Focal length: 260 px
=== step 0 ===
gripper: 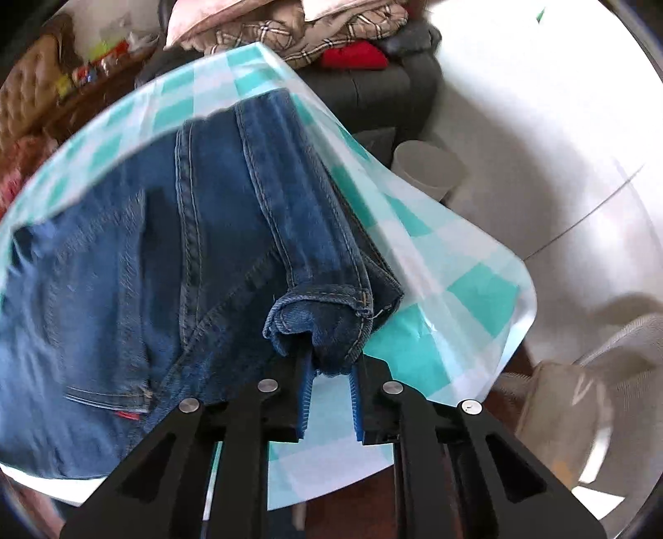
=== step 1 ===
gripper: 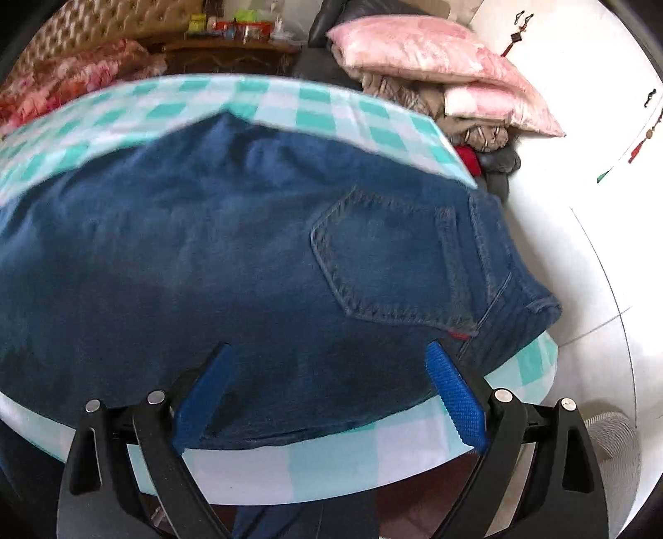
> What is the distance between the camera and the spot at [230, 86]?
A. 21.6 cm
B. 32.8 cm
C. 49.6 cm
B.
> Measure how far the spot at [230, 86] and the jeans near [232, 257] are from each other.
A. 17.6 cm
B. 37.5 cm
B.
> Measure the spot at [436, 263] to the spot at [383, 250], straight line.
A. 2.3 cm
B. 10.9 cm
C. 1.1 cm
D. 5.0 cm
D.
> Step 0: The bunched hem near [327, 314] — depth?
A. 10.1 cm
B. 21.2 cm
A.
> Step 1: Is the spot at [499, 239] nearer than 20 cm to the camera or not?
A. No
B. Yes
A.
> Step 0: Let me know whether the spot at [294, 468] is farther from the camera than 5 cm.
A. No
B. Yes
B.
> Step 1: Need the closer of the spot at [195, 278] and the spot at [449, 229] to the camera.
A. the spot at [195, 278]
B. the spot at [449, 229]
A.
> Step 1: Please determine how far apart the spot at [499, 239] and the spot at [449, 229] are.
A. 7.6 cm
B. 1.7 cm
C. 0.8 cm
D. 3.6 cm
A.
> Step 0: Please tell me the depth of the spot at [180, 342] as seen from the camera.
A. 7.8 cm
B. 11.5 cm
B.
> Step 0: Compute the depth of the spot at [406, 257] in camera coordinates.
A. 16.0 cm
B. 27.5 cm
A.
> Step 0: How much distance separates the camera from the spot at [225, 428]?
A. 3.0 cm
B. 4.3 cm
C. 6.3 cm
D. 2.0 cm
C.
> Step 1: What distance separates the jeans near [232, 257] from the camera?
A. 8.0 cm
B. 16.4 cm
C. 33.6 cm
B.
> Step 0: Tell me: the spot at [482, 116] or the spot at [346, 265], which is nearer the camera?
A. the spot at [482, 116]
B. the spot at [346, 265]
B.
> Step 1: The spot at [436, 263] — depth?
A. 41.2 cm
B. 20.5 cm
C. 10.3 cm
B.
